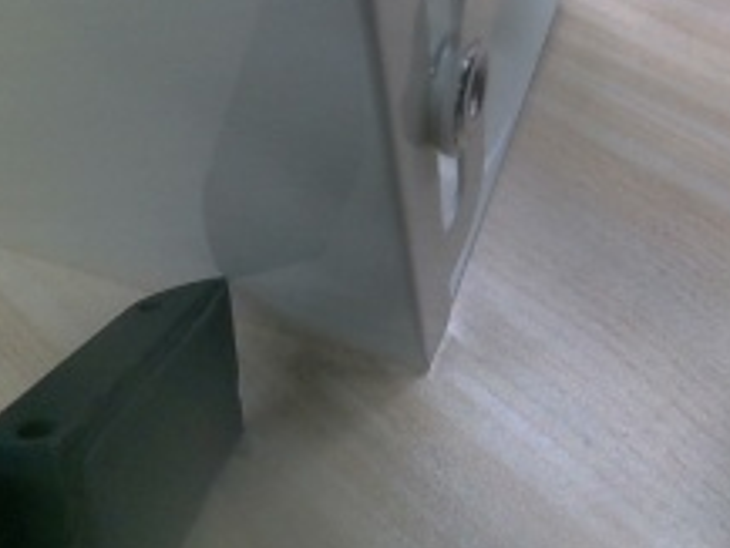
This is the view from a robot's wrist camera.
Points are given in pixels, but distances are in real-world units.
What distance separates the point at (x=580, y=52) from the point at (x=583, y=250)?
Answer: Approximately 4.3 cm.
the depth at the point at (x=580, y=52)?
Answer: Approximately 13.2 cm.
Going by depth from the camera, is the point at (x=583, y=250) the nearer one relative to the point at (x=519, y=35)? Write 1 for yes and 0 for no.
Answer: 1
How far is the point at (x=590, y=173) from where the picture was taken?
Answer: Approximately 11.9 cm.
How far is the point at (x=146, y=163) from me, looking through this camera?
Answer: Approximately 7.6 cm.
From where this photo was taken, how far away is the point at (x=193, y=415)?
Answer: Approximately 8.4 cm.
